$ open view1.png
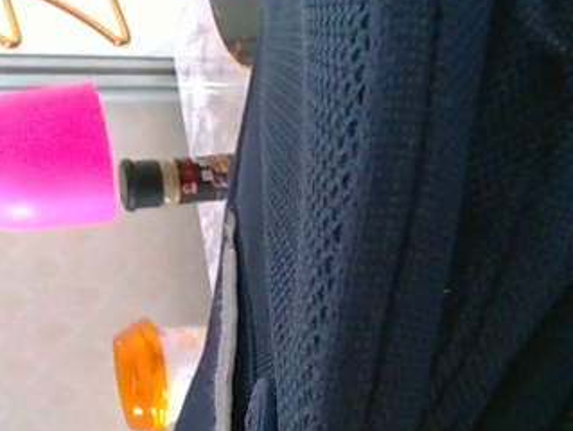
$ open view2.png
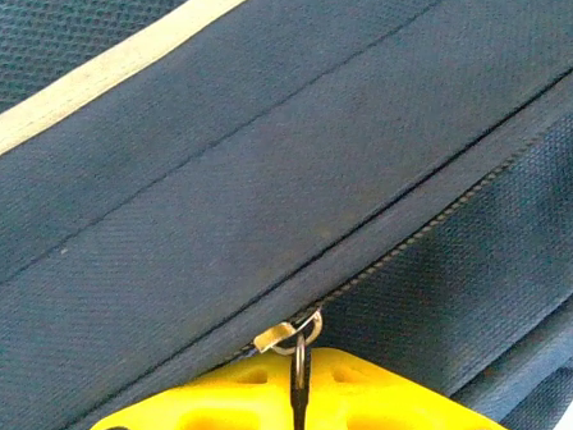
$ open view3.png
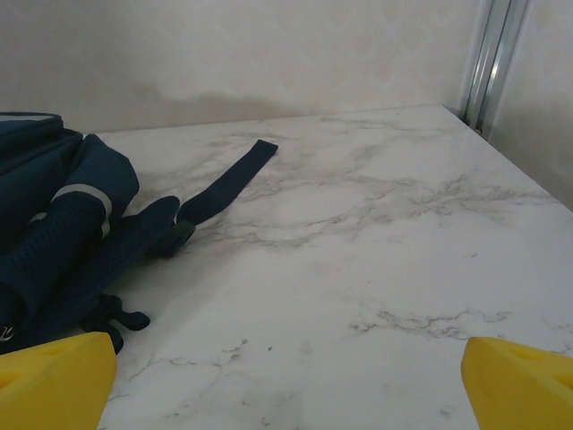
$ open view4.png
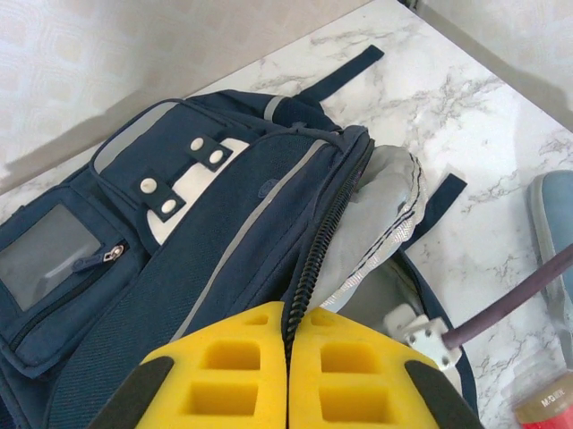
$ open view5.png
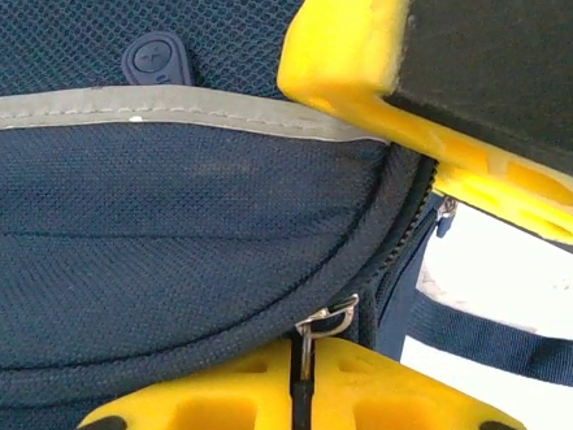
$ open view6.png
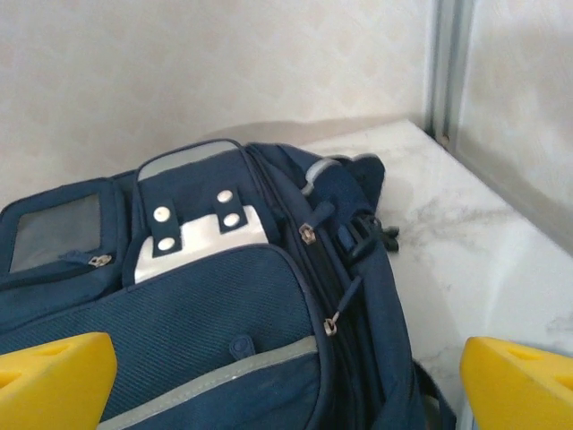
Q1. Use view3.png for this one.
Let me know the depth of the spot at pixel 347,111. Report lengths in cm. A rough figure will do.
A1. The distance between the camera and the spot at pixel 347,111 comes out to 48 cm.

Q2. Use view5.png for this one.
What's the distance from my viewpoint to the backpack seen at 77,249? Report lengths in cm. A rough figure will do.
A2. Looking through the camera, the backpack seen at 77,249 is about 9 cm away.

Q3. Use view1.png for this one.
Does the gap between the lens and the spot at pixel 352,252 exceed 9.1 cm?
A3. nope

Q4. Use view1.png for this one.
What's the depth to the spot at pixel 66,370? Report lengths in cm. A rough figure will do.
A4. From the lens, the spot at pixel 66,370 is about 72 cm away.

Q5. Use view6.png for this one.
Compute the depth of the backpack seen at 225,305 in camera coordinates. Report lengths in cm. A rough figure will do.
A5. Seen from the camera, the backpack seen at 225,305 lies at a depth of 23 cm.

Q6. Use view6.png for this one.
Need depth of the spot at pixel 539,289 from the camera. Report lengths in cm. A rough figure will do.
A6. The image puts the spot at pixel 539,289 at a depth of 26 cm.

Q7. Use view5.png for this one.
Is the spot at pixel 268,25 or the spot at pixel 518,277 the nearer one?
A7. When the spot at pixel 268,25 and the spot at pixel 518,277 are compared by distance to the camera, the closer is the spot at pixel 268,25.

